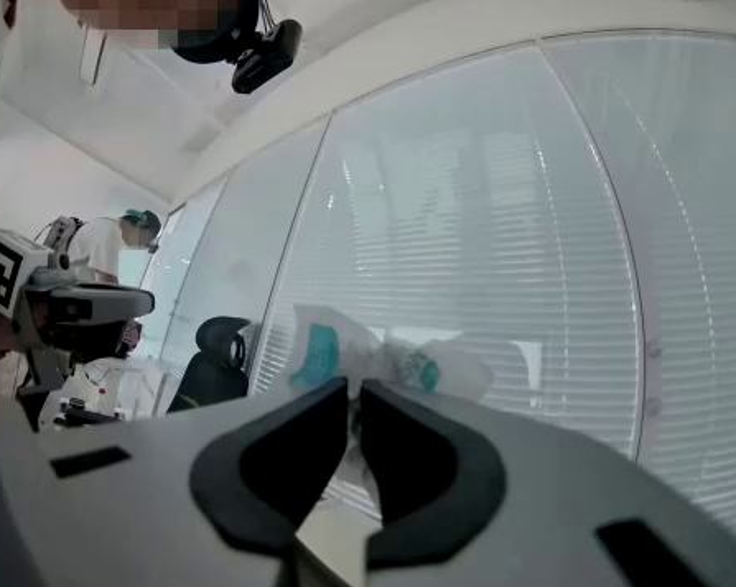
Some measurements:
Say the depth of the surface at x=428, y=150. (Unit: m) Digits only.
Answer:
0.757
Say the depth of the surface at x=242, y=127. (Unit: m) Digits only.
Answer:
2.066
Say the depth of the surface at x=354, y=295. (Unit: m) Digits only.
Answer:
0.755
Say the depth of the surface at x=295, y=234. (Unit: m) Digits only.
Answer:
0.995
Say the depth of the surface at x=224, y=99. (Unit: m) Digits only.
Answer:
2.025
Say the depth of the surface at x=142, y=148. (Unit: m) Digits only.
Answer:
2.342
